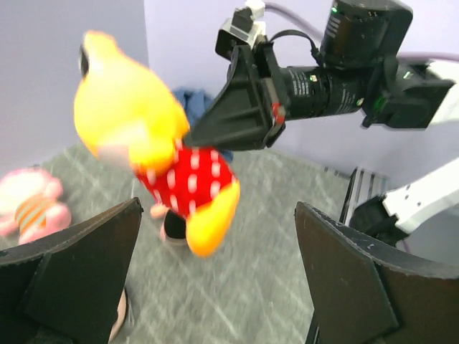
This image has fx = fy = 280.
- Nudging the doll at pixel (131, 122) sideways with fingers on its right side in the camera's view: toward the gripper or away from the gripper?
- Away from the gripper.
- With x increasing rightward, is the step dx from the doll to the image centre positive?
- Yes.
